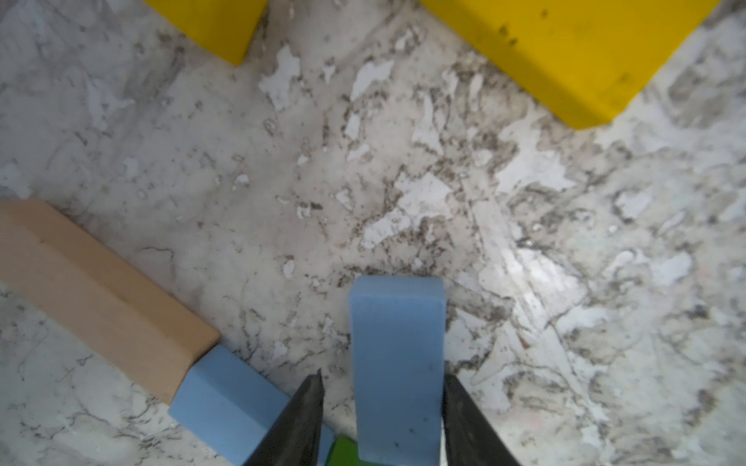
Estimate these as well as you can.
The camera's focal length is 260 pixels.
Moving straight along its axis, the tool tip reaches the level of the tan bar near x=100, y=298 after 1.5 centimetres.
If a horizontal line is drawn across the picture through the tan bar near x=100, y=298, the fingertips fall below it.
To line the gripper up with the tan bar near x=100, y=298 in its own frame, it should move 10.3 centimetres to the left and 2.5 centimetres up.
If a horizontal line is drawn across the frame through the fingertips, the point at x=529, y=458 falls below it.
